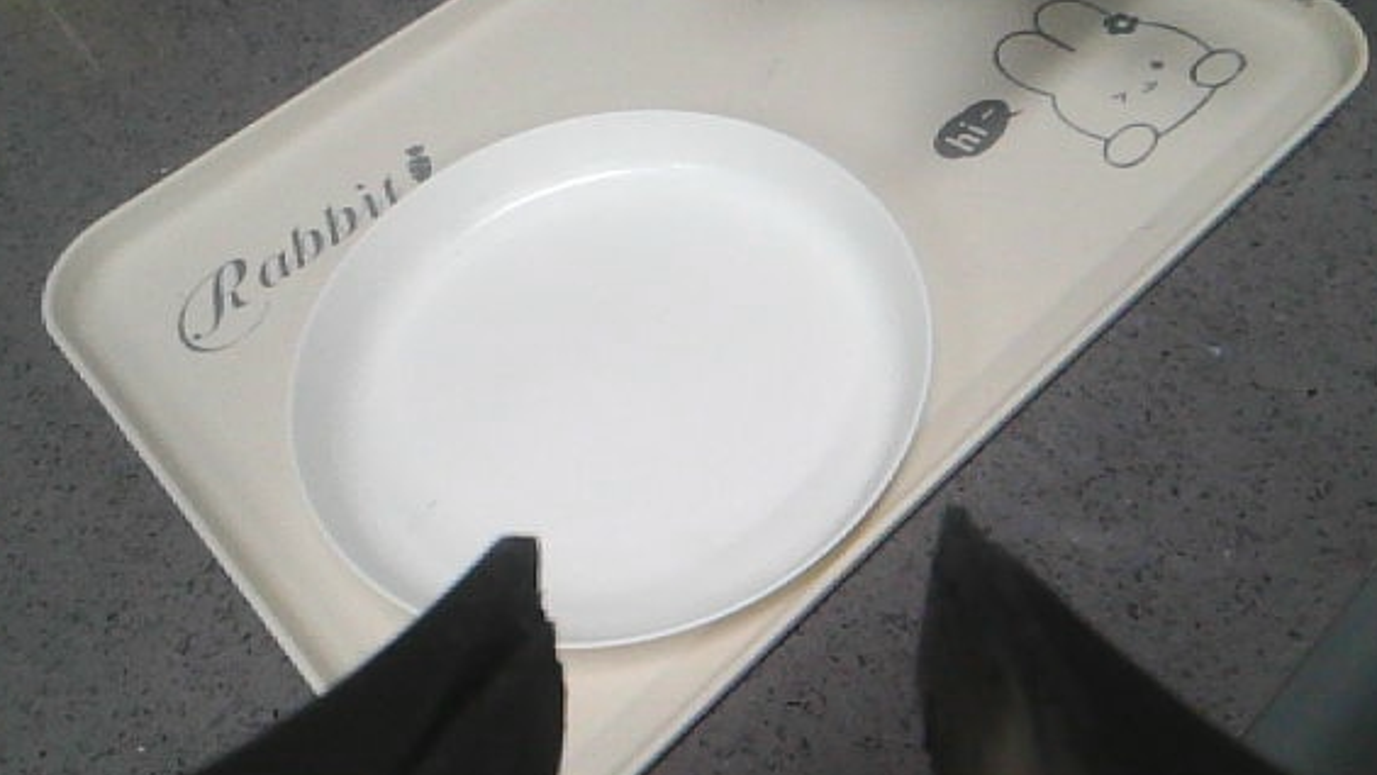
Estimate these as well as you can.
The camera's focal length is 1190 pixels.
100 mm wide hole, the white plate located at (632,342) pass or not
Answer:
no
